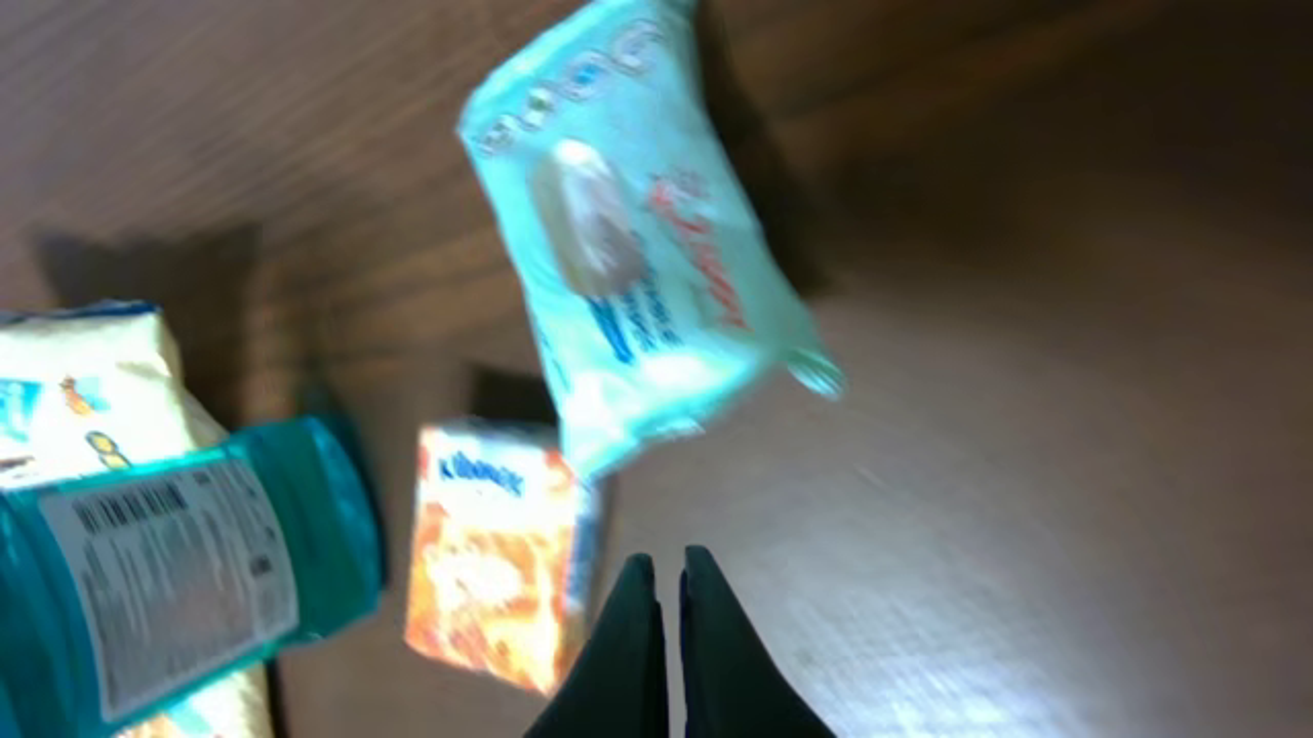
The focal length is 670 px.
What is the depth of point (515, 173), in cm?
18.3
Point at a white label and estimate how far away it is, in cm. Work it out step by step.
Position in the image: (171, 540)
Opposite edges: (149, 479), (205, 672)
Apparent size = sqrt((205 - 149)^2 + (672 - 479)^2) = 201 px
Actual size: about 5.5 cm
Distance from the camera = focal length * actual size / apparent size = 670 * 5.5 / 201 = 18.3 cm
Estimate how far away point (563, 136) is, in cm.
17.6
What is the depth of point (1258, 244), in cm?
15.0
